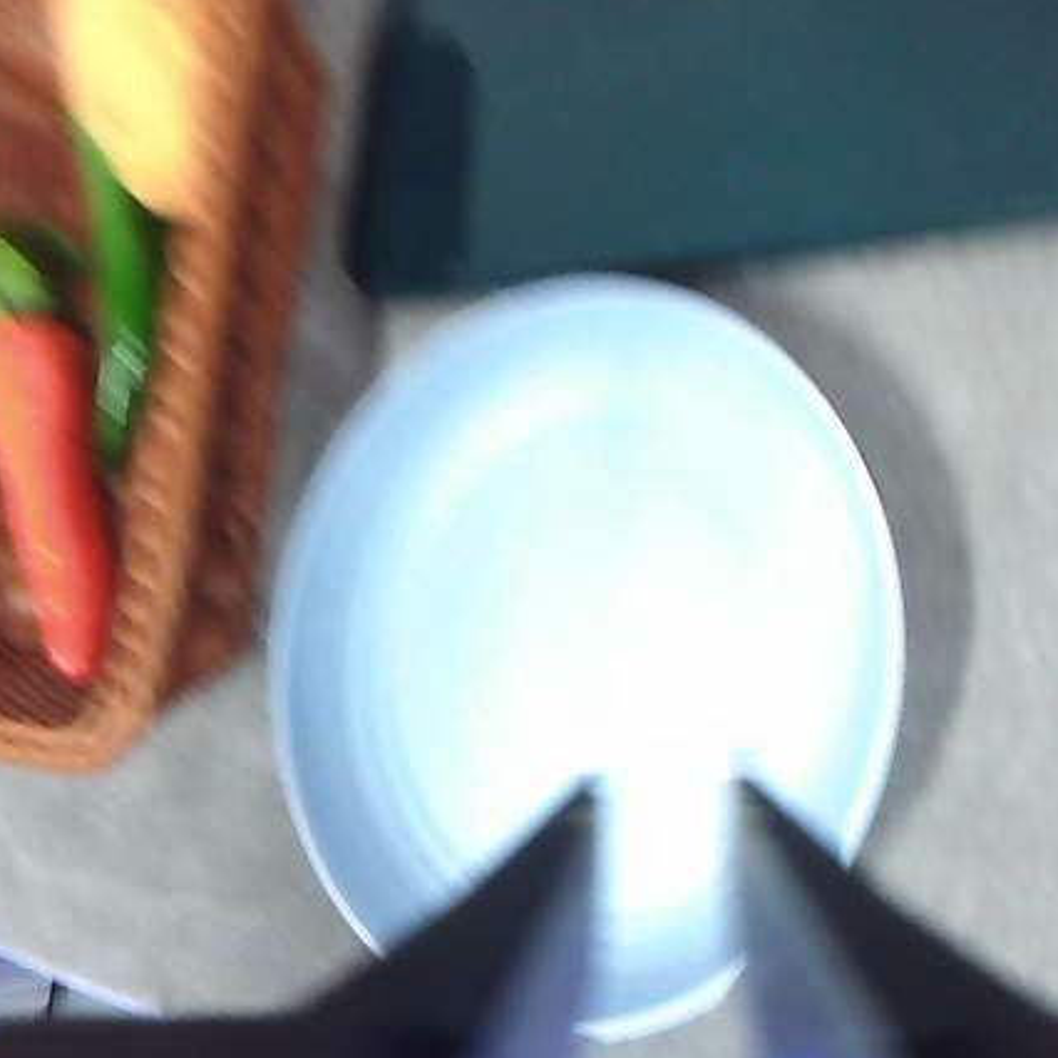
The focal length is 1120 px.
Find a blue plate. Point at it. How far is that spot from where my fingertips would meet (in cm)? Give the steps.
Where the fingertips would meet: pixel (676, 854), depth ≈ 12.3 cm
Blue plate: pixel (602, 592), depth ≈ 31.9 cm
Forward = object depth - fingertip depth = 31.9 - 12.3 = 19.6 cm
Right of the fingertips ≈ -2.0 cm
Down from the fingertips ≈ -2.8 cm
Straight-line distance = sqrt(forward^2 + right^2 + down^2) = sqrt(19.6^2 + (-2.0)^2 + (-2.8)^2) = 19.9 cm
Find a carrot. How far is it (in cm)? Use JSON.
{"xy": [36, 478], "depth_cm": 38.8}
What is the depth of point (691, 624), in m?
0.303
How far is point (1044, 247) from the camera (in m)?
0.267
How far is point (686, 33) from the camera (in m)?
0.317
